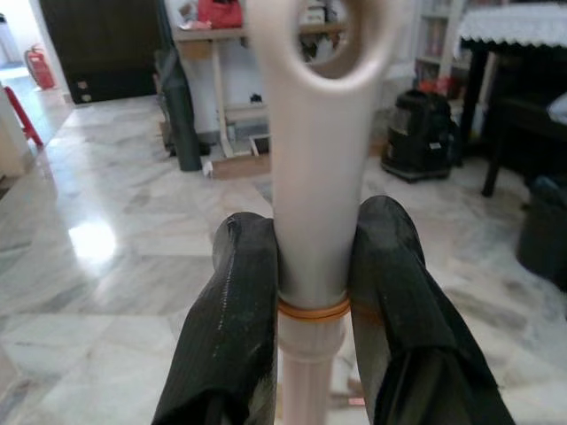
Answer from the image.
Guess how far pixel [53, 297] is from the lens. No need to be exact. 120cm
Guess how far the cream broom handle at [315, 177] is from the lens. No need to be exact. 7cm
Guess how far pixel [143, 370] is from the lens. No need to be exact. 95cm
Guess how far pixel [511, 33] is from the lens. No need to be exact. 144cm
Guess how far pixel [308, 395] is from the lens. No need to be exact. 13cm
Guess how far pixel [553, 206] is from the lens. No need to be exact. 107cm
